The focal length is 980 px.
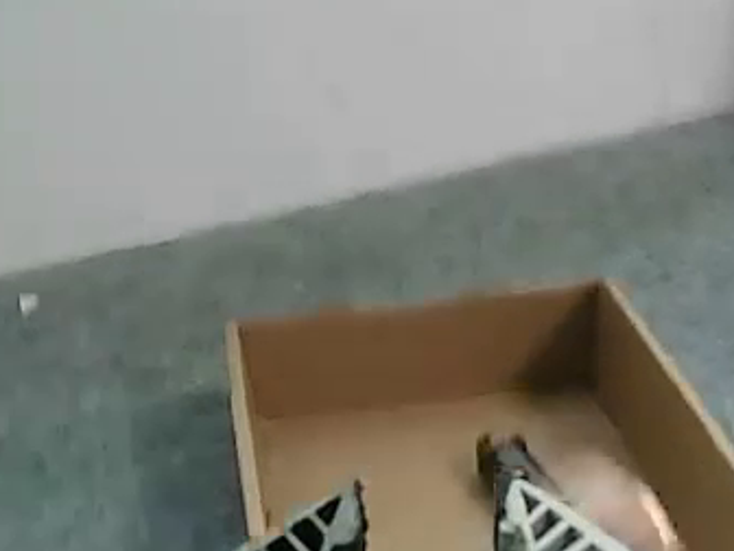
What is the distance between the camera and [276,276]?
491 millimetres

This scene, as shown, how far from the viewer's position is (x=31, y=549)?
1.131 ft

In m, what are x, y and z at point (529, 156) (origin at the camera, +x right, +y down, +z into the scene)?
(0.099, -0.072, 0.602)

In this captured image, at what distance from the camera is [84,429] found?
15.67 inches

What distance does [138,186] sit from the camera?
0.503 m

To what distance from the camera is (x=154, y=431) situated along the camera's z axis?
1.299 ft

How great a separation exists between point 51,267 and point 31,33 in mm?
114

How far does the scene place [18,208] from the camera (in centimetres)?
48.2

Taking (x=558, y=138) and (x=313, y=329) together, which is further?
(x=558, y=138)

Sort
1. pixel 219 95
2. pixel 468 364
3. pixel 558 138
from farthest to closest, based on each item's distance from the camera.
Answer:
pixel 558 138
pixel 219 95
pixel 468 364

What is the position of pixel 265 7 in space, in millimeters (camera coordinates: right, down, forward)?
(-48, -127, 488)

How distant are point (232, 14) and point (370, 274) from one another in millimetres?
138

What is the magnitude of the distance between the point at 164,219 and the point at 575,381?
0.755 feet

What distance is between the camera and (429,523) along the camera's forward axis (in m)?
0.347

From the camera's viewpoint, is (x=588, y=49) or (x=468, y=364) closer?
(x=468, y=364)

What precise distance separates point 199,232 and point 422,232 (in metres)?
0.117

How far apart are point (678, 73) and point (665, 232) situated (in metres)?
0.147

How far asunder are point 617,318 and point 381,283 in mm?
142

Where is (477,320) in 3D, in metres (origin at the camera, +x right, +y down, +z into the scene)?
(0.044, 0.018, 0.390)

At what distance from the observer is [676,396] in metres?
0.333

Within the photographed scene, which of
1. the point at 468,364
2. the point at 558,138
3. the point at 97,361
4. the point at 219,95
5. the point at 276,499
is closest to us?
the point at 276,499

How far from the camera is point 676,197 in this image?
557 mm

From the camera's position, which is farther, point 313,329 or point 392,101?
point 392,101
